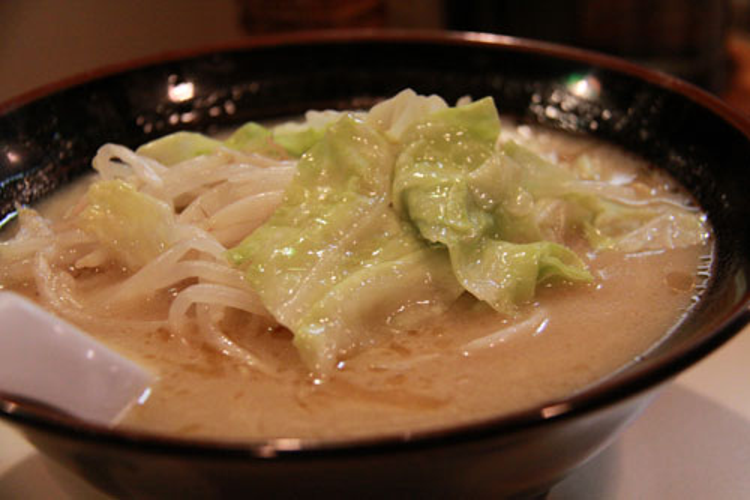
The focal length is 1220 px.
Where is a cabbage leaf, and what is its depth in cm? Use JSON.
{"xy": [344, 253], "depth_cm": 33.4}
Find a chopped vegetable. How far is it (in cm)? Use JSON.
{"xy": [128, 222], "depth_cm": 34.8}
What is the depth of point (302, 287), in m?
0.321
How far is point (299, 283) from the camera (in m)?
0.322
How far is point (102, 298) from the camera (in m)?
0.344
